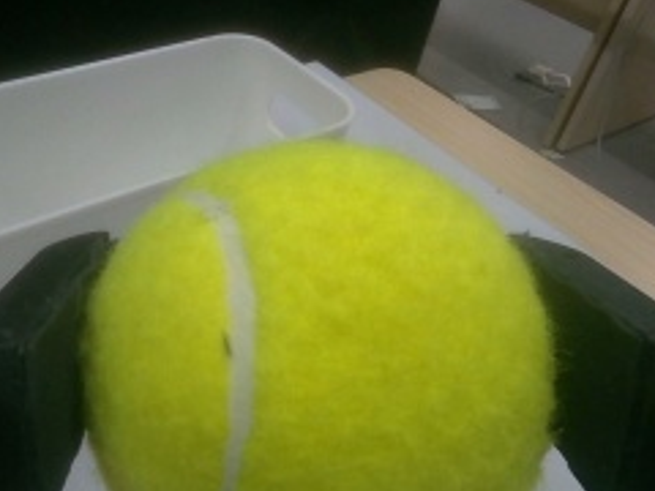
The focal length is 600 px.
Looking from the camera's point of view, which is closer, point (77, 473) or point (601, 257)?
point (77, 473)

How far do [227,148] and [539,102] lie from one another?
186.0cm

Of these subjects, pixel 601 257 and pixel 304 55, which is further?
pixel 304 55

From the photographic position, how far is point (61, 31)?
1089mm

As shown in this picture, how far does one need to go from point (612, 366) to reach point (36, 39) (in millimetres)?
1227

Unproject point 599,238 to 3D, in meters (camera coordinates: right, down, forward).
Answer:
(0.185, -0.005, 0.435)

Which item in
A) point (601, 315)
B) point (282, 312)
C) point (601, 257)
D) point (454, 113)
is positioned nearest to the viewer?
point (282, 312)

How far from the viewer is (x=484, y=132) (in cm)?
51.9

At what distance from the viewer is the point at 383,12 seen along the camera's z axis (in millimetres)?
1388

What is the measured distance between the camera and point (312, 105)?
296mm

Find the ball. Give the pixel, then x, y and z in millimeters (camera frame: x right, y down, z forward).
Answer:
(317, 353), at (-1, 10, 55)

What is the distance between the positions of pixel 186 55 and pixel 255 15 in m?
1.150

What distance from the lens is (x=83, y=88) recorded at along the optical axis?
0.266 metres

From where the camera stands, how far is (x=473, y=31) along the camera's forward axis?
2.363 m

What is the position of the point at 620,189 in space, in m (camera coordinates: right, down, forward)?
(0.793, -0.155, 1.724)

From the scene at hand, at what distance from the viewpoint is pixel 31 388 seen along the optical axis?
0.203 feet

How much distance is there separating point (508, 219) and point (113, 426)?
358 millimetres

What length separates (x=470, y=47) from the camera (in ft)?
7.379
